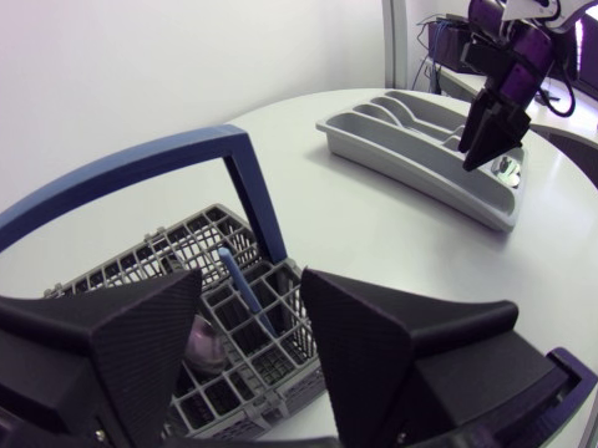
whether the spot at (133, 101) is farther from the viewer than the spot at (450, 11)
no

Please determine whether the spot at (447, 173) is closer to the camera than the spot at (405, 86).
yes

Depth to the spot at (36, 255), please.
335 mm

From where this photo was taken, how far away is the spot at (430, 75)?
1113 mm

